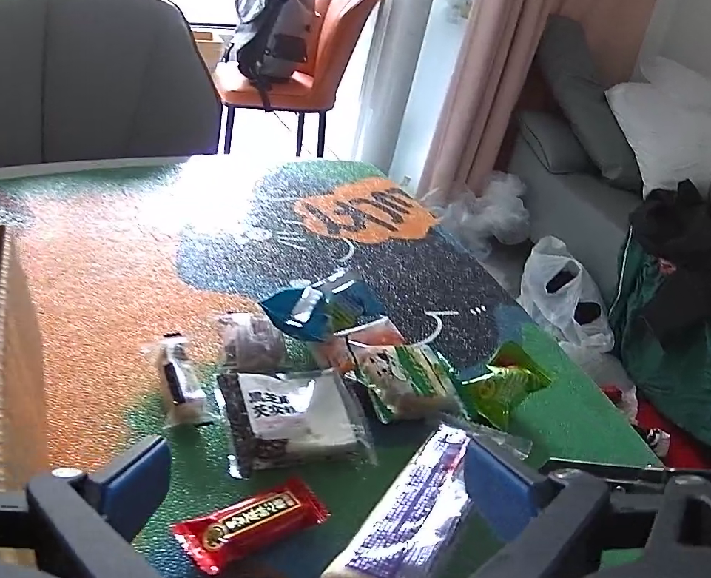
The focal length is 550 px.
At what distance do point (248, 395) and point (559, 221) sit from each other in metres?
1.71

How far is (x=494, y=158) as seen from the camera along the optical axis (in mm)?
1979

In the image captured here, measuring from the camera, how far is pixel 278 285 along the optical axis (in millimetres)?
408

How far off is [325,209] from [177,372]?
0.899ft

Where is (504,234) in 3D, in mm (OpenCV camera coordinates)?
(539, -197, 1938)

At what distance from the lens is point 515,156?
1.98 m

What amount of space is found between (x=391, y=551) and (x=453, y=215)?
1820 mm

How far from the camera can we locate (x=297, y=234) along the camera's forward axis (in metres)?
0.47

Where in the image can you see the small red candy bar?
[251, 521]

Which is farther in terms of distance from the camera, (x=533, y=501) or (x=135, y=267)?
(x=135, y=267)

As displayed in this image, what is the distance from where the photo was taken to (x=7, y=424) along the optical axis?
0.15 metres

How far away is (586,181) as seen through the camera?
1817 mm

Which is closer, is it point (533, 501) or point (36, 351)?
point (533, 501)

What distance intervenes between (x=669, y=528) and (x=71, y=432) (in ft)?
0.91

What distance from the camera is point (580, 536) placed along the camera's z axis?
0.07 metres

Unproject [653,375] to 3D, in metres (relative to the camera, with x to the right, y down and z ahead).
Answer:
(0.894, 0.246, 1.462)

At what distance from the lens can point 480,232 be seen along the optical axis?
1.97m

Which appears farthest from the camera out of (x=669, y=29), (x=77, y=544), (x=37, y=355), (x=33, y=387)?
(x=669, y=29)
